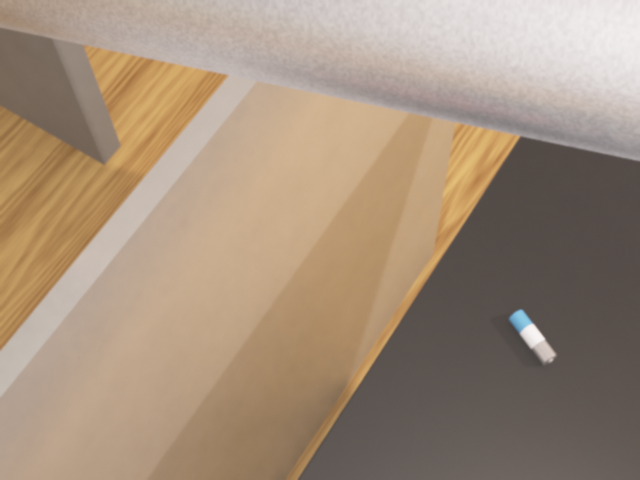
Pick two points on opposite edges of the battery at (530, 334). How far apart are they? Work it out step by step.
True size ~ 5.2 cm
Opposite edges: (514, 313), (551, 361)
Apparent size = sqrt((551 - 514)**2 + (361 - 313)**2) = 61 px
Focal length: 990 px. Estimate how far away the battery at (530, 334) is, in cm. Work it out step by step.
Distance from the camera = focal length * true size / apparent size = 990 * 5.2 / 61 = 84.4 cm
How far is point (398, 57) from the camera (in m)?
0.273
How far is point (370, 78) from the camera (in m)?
0.283
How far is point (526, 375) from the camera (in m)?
0.856
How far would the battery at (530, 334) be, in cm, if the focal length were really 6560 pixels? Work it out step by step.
Distance from the camera = focal length * true size / apparent size = 6560 * 5.2 / 61 = 559.2 cm
